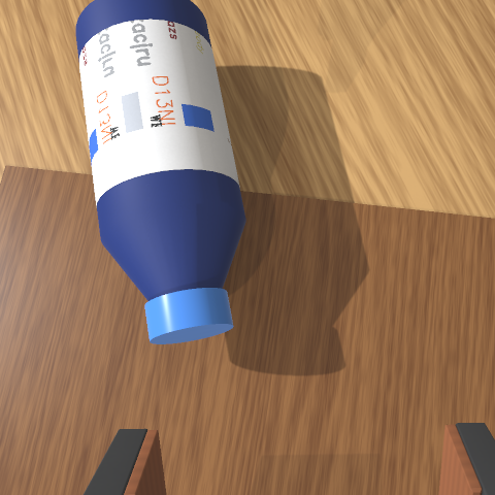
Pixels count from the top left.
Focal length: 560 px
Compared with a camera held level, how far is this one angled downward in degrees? roughly 72 degrees
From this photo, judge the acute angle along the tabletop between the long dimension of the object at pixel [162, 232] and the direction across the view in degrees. roughly 79 degrees
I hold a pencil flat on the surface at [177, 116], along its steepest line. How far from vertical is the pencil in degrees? roughly 63 degrees
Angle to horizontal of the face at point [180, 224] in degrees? roughly 33 degrees
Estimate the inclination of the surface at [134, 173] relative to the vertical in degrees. roughly 79 degrees
